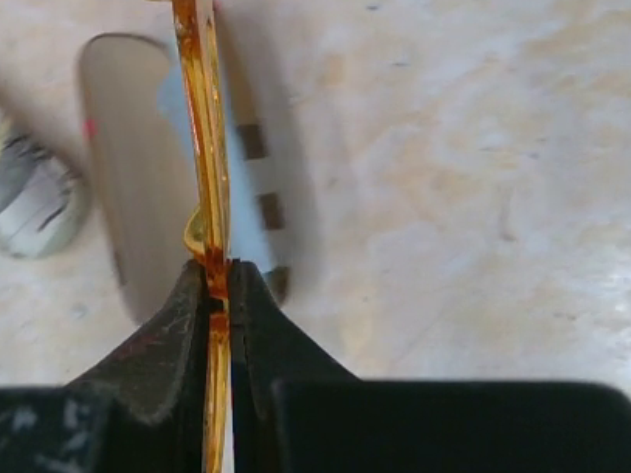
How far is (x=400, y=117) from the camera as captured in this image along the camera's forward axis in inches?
12.14

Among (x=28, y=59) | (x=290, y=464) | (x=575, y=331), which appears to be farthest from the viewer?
(x=28, y=59)

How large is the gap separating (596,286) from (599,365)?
0.113 ft

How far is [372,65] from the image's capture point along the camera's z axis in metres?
0.312

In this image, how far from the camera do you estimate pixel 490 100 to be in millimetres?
300

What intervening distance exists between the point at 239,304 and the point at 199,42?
0.170 ft

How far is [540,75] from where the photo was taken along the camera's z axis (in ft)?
0.972

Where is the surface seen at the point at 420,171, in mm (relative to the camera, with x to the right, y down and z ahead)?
(51, -32, 305)

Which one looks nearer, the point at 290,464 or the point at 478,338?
the point at 290,464

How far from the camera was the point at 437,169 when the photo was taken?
0.304 meters

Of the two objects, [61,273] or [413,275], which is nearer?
[413,275]

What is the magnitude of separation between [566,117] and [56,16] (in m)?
0.294

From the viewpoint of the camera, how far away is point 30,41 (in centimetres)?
35.5

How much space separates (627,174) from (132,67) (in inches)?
9.68

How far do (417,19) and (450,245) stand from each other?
0.115 metres

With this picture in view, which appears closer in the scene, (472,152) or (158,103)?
(472,152)

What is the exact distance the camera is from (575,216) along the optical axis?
0.291 meters

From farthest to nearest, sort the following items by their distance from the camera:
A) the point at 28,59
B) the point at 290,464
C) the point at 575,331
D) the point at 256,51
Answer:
1. the point at 28,59
2. the point at 256,51
3. the point at 575,331
4. the point at 290,464

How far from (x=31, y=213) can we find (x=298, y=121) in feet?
0.496

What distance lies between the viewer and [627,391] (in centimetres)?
28.5

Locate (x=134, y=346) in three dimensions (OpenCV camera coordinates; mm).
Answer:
(-27, 17, 91)

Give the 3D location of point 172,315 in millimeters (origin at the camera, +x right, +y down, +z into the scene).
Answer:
(-25, 14, 104)

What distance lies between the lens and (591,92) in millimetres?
291
